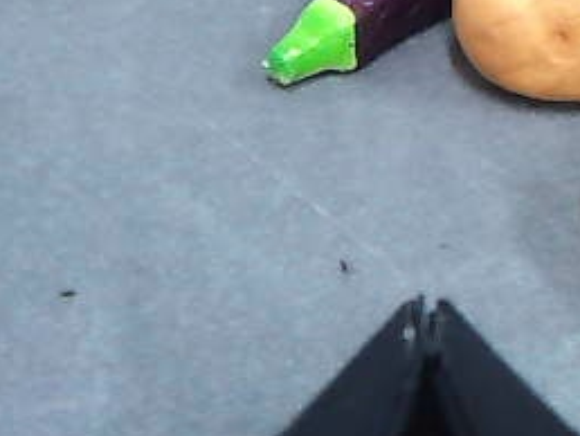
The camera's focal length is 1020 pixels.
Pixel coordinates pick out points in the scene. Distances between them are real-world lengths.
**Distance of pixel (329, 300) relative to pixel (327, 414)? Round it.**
Around 7 in.

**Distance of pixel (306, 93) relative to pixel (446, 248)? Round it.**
Around 3 in.

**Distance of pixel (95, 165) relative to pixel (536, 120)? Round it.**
Around 5 in.

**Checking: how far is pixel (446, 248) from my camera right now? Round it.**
It's 11 in away.

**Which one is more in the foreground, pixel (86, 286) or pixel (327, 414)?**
Pixel (327, 414) sits closer.

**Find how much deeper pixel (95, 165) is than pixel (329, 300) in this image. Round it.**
2 in, approximately.

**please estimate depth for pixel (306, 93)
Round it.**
Its depth is about 13 in.

